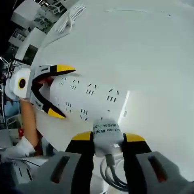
Q1. how much deeper in the frame is the spot at pixel [164, 130] than the charger at [108, 135]
Measure in centimeters. No need to be exact. Number only.
A1. 3

Q2. How far from the camera would you say the spot at pixel [63, 59] is? Measure in centimeters. No need to be exact. Number only.
A2. 25

Q3. Which object has the greater depth, the spot at pixel [90, 138] or the spot at pixel [161, 106]?
A3. spot at pixel [161, 106]

Q4. Estimate the true distance between the charger at [108, 135] and the spot at pixel [90, 138]. Measure in centimeters. No need to be exact. Number only.
A4. 2

Q5. Say the depth of the spot at pixel [97, 128]. Measure in centimeters. No need to be exact. Number only.
A5. 11

Q6. What depth would a depth sensor at the camera report for the spot at pixel [90, 62]? Measure in centimeters. No need to be exact. Number only.
A6. 20

